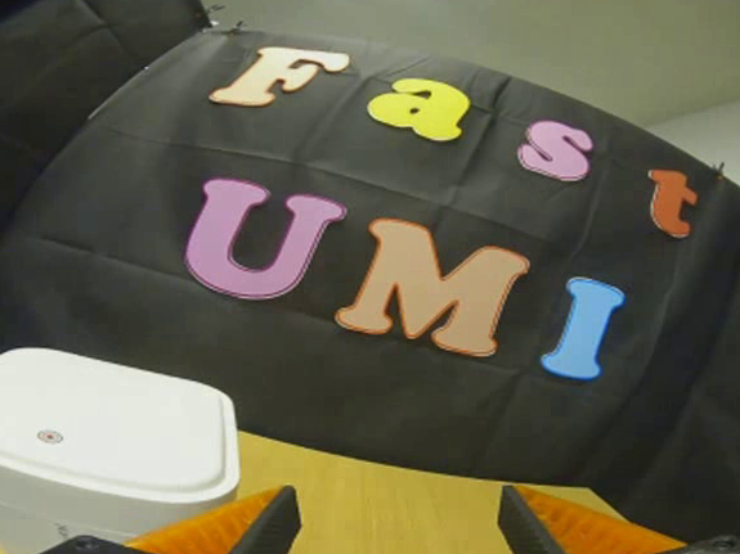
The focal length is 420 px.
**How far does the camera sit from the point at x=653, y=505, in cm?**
62.8 cm

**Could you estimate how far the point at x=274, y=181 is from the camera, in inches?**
35.0 in

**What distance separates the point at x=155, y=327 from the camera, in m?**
0.815 m

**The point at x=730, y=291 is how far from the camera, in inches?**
26.7 in

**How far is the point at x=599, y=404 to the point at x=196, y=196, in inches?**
41.7 in

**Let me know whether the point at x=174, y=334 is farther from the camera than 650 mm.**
yes

